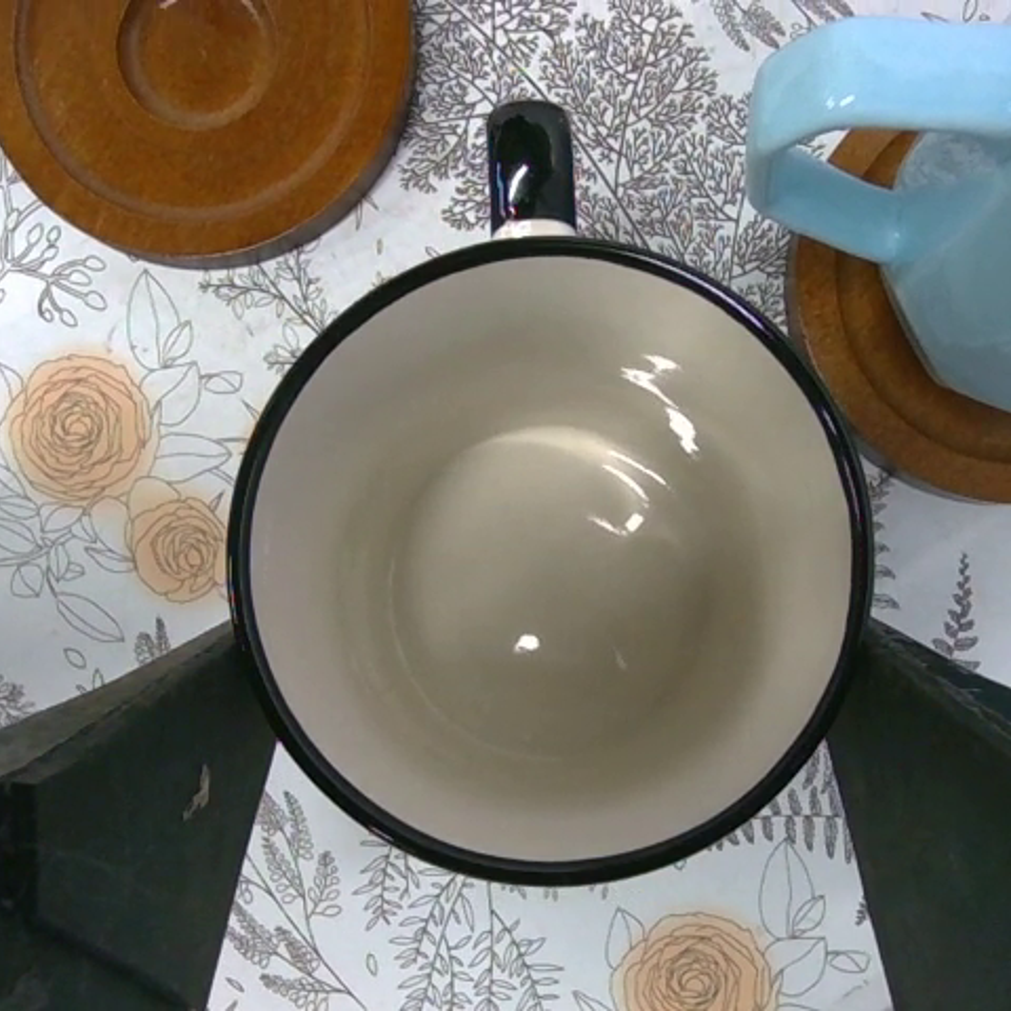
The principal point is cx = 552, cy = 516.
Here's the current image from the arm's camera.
Prompt: What is the camera-relative position of the white mug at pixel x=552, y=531, in millimeters, with the axes x right, y up, z forward?
Response: (0, -3, 147)

